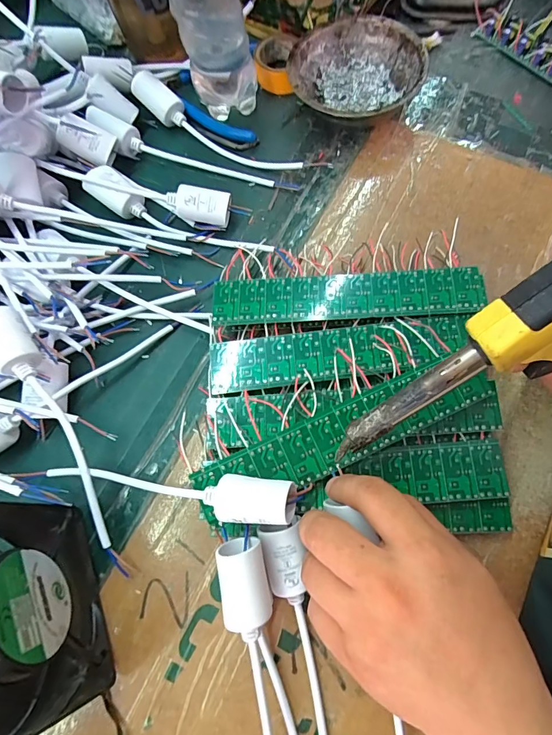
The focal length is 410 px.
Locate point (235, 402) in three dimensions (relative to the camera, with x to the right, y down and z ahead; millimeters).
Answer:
(-27, 25, 298)

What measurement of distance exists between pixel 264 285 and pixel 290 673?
10.62 inches

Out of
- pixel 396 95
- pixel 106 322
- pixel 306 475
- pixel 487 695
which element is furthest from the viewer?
pixel 396 95

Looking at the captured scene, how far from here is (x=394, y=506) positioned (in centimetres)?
20.0

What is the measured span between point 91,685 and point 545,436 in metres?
0.34

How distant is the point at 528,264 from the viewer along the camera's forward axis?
0.33 m

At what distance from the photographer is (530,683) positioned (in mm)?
171

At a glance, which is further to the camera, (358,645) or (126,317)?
(126,317)

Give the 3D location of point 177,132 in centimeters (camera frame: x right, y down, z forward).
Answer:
(-9.5, -23.5, 42.7)

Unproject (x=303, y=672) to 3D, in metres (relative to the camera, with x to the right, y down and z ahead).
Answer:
(0.019, 0.198, 0.263)

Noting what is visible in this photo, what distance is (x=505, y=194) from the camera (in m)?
0.35

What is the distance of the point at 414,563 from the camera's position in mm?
179

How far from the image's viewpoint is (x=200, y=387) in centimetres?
33.7

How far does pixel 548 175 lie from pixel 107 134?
1.335 ft

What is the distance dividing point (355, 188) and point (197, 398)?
238 mm

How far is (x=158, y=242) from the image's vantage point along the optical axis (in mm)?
379

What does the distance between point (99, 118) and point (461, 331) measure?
0.38 meters

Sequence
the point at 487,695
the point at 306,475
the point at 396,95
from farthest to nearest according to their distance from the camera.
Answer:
1. the point at 396,95
2. the point at 306,475
3. the point at 487,695

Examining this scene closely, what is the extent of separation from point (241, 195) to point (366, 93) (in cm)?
16.3

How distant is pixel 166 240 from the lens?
0.38m

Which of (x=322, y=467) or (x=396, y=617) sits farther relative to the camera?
(x=322, y=467)

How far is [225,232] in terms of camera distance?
0.38 m

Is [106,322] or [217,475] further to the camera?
[106,322]
